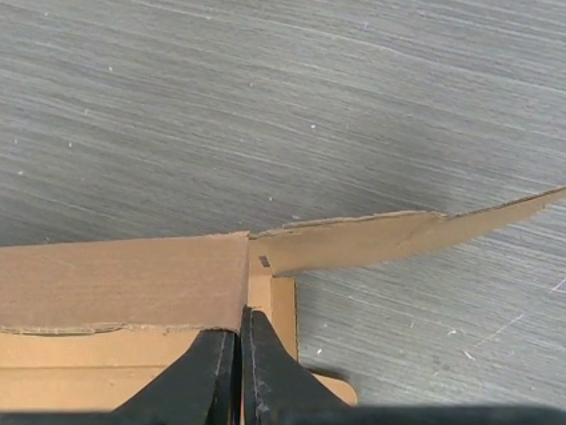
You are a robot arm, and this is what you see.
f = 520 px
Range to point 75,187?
370 mm.

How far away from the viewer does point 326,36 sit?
378 mm.

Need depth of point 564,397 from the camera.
332 mm.

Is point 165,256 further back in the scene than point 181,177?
No.

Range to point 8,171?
374 mm.

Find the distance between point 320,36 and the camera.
378 mm.

